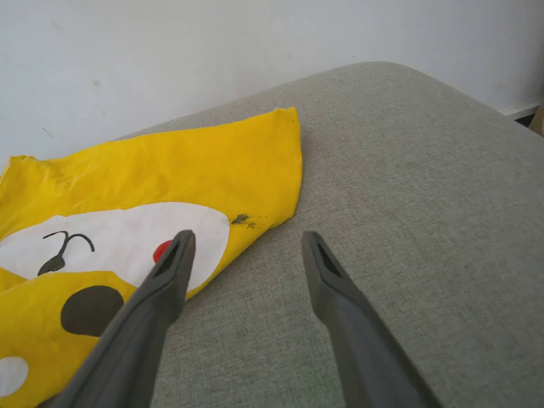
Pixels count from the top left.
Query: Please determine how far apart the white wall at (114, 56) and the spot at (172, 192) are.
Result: about 0.322 meters
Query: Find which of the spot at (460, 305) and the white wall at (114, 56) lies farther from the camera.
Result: the white wall at (114, 56)
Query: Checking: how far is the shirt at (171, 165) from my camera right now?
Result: about 0.250 meters
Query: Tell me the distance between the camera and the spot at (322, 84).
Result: about 0.367 meters
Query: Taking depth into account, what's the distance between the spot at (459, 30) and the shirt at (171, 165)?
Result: about 0.594 meters
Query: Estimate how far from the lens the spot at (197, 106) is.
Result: about 0.496 meters
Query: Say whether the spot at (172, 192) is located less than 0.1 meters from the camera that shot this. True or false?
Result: false
